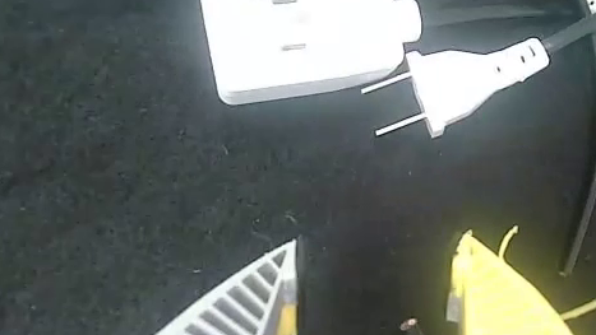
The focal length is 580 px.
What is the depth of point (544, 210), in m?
0.178
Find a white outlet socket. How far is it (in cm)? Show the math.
Location: (296, 32)
Endpoints: (208, 41), (419, 15)
Span in the image = √((419 - 208)² + (41 - 15)²) = 213 px
Actual span ≈ 5.6 cm
Distance from the camera = focal length × actual span / span in the image = 580 × 5.6 / 213 = 15.2 cm
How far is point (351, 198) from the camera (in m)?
0.167
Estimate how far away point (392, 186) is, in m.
0.169
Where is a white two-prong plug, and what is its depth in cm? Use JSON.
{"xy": [463, 85], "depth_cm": 16.0}
